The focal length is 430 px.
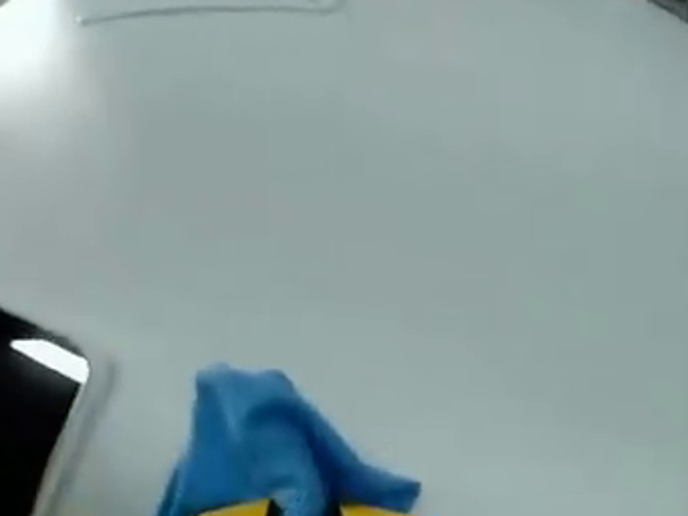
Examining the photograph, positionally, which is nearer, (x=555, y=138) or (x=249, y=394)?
(x=249, y=394)

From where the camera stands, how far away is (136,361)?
0.469 ft

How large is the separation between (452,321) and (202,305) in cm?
9.7

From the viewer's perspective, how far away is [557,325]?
160 millimetres

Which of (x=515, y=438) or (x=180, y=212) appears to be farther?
(x=180, y=212)

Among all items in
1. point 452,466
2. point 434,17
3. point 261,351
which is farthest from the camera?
point 434,17

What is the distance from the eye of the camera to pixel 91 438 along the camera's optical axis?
0.406 ft

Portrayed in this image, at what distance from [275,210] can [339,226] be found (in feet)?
0.10

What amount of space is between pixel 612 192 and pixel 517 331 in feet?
0.41

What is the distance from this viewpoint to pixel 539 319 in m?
0.16

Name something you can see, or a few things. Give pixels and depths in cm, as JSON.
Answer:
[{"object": "blue cleaning cloth", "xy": [263, 448], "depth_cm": 10.5}]

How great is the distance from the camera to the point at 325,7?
0.34 meters

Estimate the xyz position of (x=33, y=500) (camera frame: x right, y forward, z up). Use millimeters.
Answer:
(-109, 103, -84)

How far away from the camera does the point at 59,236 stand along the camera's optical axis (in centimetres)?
17.8

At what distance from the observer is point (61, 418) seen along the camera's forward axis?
0.402ft

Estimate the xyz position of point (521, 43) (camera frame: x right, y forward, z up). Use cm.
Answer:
(15.9, 31.8, 19.1)

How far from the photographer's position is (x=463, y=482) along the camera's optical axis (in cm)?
12.4

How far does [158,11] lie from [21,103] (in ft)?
0.56
